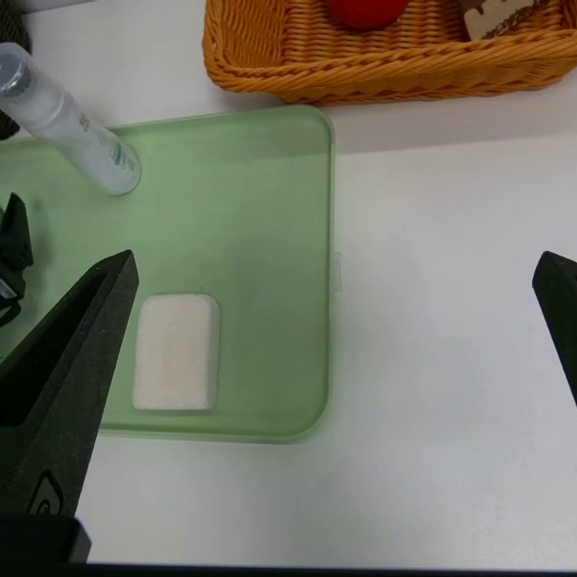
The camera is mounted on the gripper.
State whether the soap bar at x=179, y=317 lies to the right or left of the brown basket at x=279, y=50 as seen in the image.
left
Hey, quick question: would the soap bar be too wide for the gripper if the fingers open to 0.1 meters?
no
On screen, is the green tray at x=222, y=221 positioned down or up compared with the brown basket at x=279, y=50?
down
In image coordinates, must the soap bar move up or down to reach the green tray at x=222, y=221?
up
